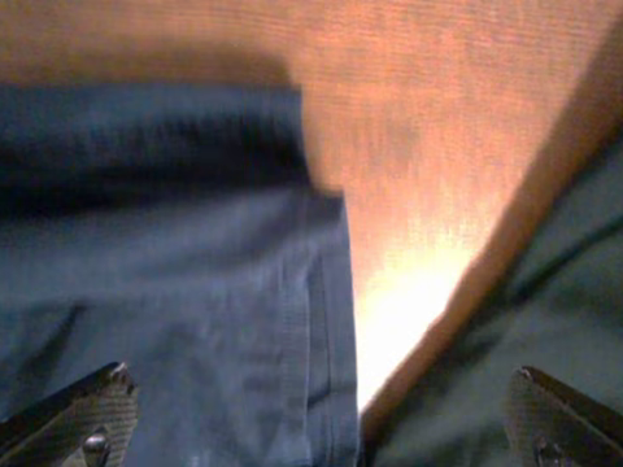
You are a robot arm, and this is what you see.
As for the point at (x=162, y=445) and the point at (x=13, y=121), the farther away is the point at (x=162, y=445).
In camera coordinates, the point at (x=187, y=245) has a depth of 16.2 centimetres.
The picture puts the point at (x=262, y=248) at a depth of 16.6 centimetres.
